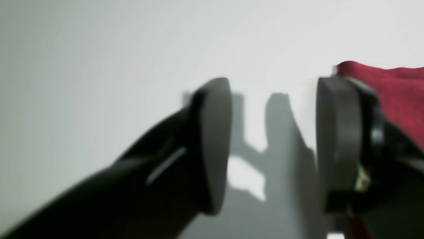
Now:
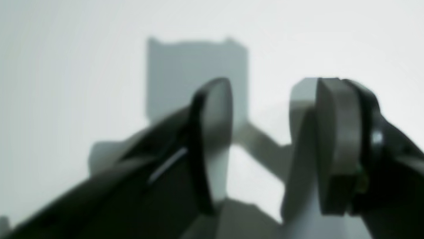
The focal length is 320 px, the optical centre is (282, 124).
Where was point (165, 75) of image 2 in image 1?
[151, 89]
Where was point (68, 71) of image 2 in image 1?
[97, 82]
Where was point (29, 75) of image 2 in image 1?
[74, 81]
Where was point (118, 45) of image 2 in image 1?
[128, 70]
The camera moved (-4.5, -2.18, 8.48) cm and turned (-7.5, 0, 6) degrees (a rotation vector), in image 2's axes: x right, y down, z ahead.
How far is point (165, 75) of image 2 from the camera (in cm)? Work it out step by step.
Match in image 1: (151, 89)
Lens distortion: small
With the camera's turn undone = (151, 89) rotated by (7.5, 0, -6) degrees = (143, 60)
Shift in x = 143 - 165 = -22 px
Pixels from centre = 143 - 282 = -139 px
Depth = (focal length · move right - pixels from centre · move ahead) / shift = (320 · (-4.5) - (-139) · 8.48) / (-22) = (-1440 - (-1178.72)) / (-22) = -261.28 / (-22) = 11.9 cm
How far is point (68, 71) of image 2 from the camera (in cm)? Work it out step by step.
Match in image 1: (97, 82)
Lens distortion: small
With the camera's turn undone = (97, 82) rotated by (7.5, 0, -6) degrees = (87, 59)
Shift in x = 87 - 68 = 19 px
Pixels from centre = 87 - 282 = -195 px
Depth = (focal length · move right - pixels from centre · move ahead) / shift = (320 · (-4.5) - (-195) · 8.48) / 19 = (-1440 - (-1653.6)) / 19 = 213.6 / 19 = 11.2 cm
